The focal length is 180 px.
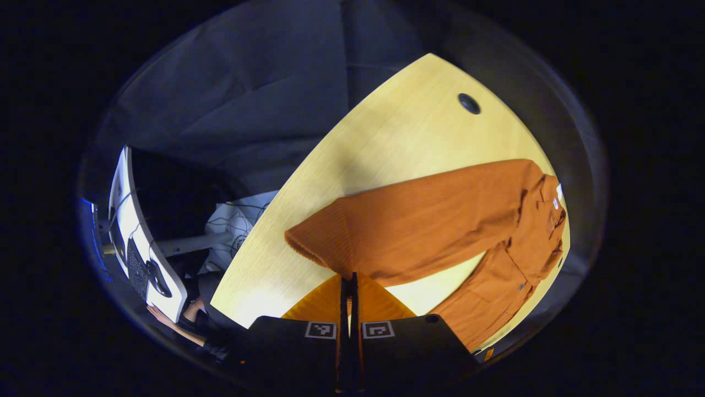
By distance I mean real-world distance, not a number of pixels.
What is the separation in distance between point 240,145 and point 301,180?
0.60 m

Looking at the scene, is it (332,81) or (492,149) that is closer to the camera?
(492,149)

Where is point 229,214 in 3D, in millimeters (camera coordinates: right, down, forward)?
(-705, 80, 856)

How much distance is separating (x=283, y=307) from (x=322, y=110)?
2.031 feet

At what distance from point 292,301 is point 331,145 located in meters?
0.23

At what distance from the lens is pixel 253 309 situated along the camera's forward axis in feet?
0.61

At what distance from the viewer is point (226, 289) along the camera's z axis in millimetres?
185

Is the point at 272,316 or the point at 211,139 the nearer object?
the point at 272,316

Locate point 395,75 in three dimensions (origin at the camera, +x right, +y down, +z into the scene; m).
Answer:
(0.072, -0.229, 0.205)

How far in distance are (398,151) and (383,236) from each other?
11.6 cm

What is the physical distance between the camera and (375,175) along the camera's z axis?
199 mm

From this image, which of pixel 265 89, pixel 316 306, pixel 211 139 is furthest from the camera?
pixel 211 139

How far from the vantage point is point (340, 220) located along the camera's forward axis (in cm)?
18.4

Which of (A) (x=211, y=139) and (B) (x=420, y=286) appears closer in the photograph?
(B) (x=420, y=286)

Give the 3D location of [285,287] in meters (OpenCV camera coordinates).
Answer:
(-0.084, 0.124, 0.191)

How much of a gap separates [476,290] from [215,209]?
123.7 cm

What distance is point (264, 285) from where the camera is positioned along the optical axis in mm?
189

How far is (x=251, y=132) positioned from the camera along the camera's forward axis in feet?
1.68

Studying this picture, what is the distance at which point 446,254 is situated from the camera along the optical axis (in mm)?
199

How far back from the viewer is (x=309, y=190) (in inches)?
7.66

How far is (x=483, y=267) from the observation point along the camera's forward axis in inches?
8.01

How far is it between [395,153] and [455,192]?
0.10 meters

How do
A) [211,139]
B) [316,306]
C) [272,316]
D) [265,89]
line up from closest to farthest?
1. [316,306]
2. [272,316]
3. [265,89]
4. [211,139]
